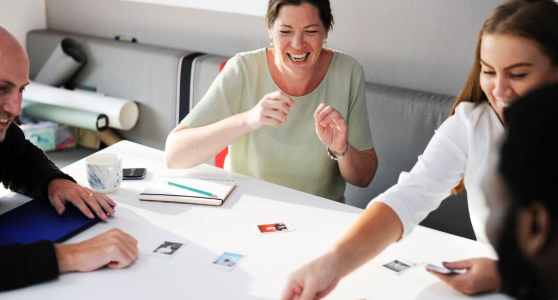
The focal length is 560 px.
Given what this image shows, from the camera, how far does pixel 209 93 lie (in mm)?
1789

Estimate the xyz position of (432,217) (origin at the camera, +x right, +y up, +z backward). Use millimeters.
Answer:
(591, -260, -2145)

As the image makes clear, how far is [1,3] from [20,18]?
0.12 m

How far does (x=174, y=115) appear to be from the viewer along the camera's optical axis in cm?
279

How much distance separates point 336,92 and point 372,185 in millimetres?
583

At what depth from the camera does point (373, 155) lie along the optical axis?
70.7 inches

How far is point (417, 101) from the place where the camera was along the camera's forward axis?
2123 mm

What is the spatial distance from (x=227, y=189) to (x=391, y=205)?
50 centimetres

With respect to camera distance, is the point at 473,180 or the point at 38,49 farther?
the point at 38,49

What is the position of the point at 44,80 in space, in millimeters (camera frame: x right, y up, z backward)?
(-1274, 374, -3014)

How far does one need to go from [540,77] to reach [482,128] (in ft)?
0.65

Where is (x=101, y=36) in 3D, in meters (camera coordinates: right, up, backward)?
(-1.02, 0.65, -3.18)

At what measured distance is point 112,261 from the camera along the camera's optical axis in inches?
45.0

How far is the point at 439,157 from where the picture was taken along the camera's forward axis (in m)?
1.31

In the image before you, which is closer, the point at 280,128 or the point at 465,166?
the point at 465,166

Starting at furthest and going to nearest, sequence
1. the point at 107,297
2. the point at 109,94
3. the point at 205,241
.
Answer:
1. the point at 109,94
2. the point at 205,241
3. the point at 107,297

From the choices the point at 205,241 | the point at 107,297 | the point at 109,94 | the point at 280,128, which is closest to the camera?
the point at 107,297

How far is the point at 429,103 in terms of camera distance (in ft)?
6.89

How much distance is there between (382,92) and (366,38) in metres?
0.30

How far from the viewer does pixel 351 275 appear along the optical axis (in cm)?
114

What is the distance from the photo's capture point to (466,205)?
2043 mm

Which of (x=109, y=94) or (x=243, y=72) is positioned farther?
(x=109, y=94)

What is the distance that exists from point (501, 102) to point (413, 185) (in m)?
0.26
